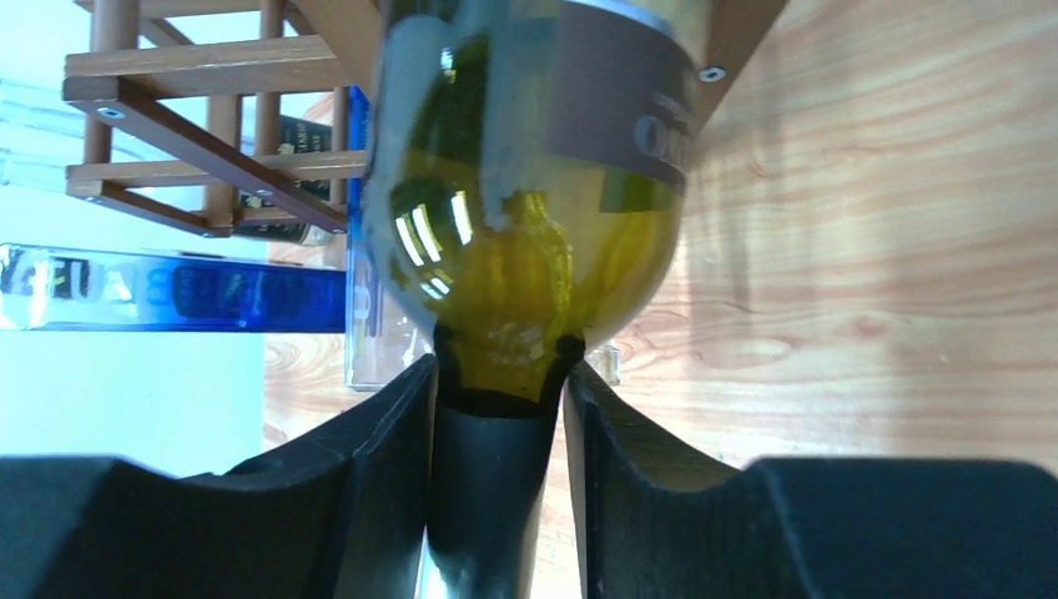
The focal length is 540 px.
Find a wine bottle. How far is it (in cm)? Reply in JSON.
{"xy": [527, 177], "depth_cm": 10.8}
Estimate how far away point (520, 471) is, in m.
0.120
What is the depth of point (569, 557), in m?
0.319
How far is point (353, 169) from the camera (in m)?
0.280
